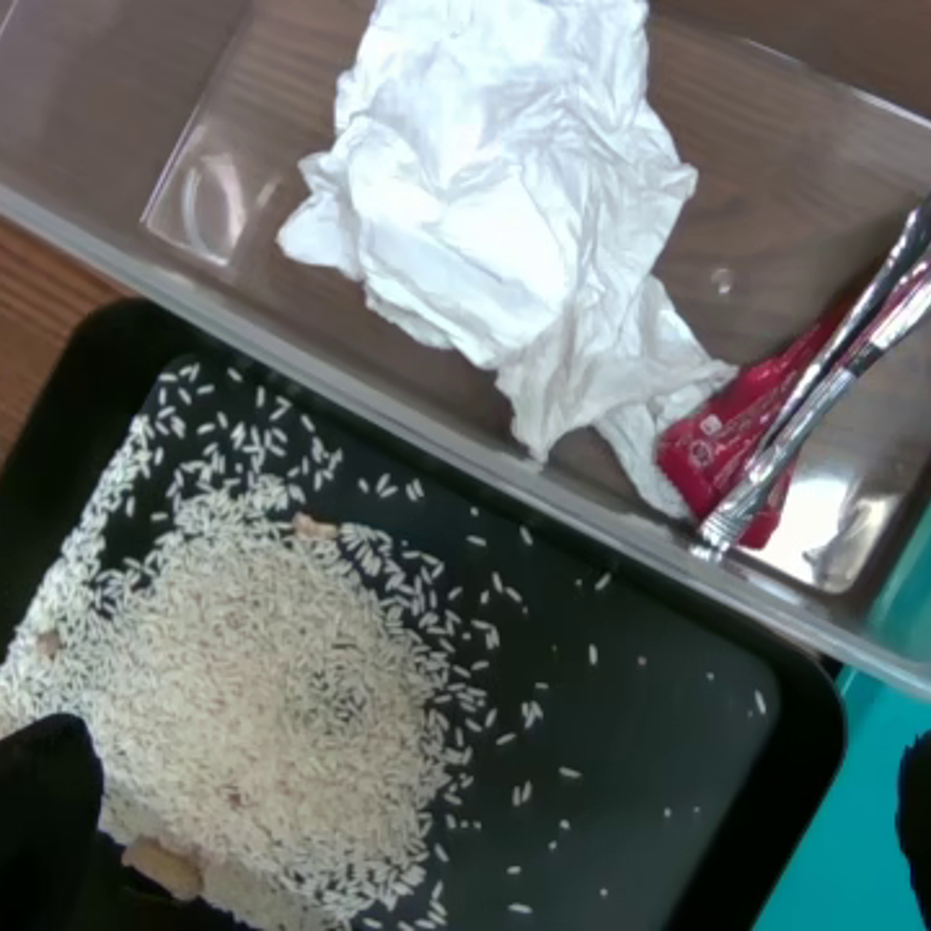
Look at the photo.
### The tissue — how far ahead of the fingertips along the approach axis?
Around 21.1 cm.

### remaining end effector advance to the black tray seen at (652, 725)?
Around 14.3 cm.

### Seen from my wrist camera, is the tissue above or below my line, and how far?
3.6 cm up.

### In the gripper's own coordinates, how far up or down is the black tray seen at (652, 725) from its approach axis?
12.8 cm down.

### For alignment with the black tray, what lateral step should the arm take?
5.0 cm to the right.

